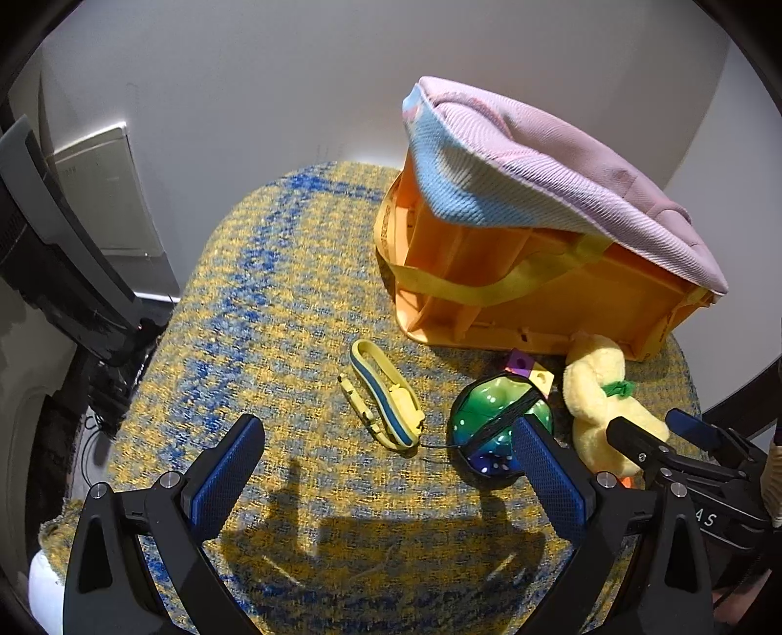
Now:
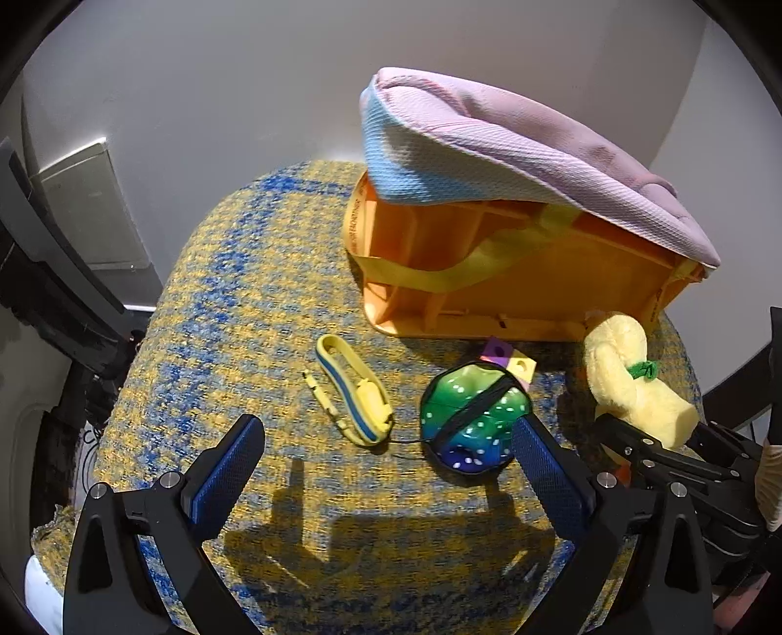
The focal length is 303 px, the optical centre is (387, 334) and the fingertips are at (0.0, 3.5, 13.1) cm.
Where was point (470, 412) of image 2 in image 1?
[502, 421]
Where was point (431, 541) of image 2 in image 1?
[453, 541]
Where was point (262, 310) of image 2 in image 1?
[294, 311]
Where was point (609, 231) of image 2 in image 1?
[634, 260]
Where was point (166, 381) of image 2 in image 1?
[192, 377]
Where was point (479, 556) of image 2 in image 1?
[496, 555]
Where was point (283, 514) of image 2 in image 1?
[313, 514]
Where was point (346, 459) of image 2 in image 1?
[376, 462]
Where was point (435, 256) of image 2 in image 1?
[473, 272]
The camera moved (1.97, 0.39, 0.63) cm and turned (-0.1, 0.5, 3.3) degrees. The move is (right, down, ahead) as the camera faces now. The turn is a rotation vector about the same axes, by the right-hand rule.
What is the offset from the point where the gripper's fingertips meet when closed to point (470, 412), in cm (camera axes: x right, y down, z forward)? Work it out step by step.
In image 1: (502, 421)
Lens distortion: too large to triangulate
Depth by eye ≈ 13.3 cm
Right of the camera ≈ 3.8 cm
Down from the camera ≈ 3.6 cm
From the fingertips = (right, down, depth) - fingertips = (3.8, 3.6, 13.3) - (0.0, 3.5, 13.1) = (3.8, 0.1, 0.2) cm
Between the fingers? maybe
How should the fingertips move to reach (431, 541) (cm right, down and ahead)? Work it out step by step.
In image 1: (453, 541)
Lens distortion: too large to triangulate
Depth by eye ≈ 13.2 cm
Right of the camera ≈ 2.3 cm
Down from the camera ≈ 11.1 cm
From the fingertips = (right, down, depth) - fingertips = (2.3, 11.1, 13.2) - (0.0, 3.5, 13.1) = (2.3, 7.6, 0.1) cm
Between the fingers? no
